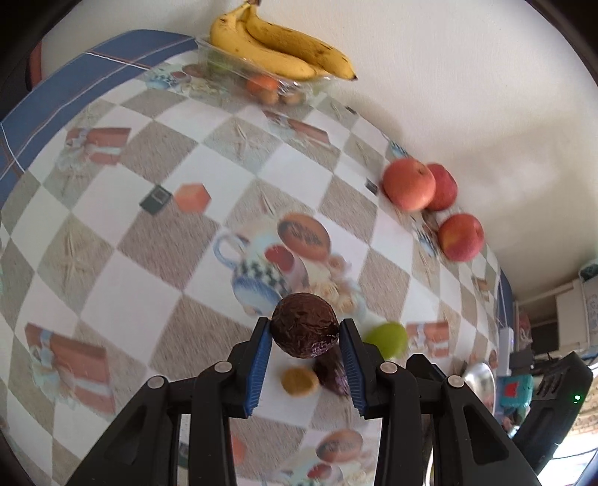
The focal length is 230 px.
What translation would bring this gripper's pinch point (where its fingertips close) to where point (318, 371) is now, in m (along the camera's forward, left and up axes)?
(0.045, -0.014, -0.055)

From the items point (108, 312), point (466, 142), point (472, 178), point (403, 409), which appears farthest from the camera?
point (472, 178)

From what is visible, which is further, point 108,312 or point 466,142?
point 466,142

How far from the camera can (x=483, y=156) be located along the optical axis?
0.964 feet

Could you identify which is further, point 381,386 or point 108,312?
point 108,312

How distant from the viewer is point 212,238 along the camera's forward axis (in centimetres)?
16.9

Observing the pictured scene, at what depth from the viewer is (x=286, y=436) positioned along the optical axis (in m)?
0.146

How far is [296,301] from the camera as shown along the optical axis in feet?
0.374

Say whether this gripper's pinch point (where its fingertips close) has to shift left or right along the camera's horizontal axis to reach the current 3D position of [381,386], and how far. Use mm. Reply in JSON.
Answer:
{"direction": "right", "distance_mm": 27}

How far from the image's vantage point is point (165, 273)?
0.147 metres

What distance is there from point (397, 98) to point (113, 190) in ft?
1.352

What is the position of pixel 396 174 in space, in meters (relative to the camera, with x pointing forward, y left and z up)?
(0.254, -0.116, 0.110)

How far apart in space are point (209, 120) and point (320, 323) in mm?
227

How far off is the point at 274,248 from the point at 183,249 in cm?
7.5

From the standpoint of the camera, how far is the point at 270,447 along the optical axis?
13.8cm

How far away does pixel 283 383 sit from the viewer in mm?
148

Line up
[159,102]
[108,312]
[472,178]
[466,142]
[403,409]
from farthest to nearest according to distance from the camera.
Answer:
[472,178] → [466,142] → [159,102] → [108,312] → [403,409]

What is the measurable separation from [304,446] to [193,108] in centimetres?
35.3

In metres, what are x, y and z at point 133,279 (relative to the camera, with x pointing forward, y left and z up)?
(0.134, 0.123, -0.011)

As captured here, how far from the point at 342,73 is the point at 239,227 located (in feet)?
0.745

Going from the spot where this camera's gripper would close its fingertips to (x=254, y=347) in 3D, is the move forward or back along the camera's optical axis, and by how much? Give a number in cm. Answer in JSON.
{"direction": "back", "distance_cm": 4.3}

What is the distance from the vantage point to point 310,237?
208 mm

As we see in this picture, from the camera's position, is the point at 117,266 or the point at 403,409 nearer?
the point at 403,409

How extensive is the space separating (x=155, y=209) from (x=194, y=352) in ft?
0.375

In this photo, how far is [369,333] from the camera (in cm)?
19.8

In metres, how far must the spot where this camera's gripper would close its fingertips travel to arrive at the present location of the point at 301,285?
0.064

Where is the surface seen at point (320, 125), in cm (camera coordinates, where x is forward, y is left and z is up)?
(27.7, -2.4, 19.1)
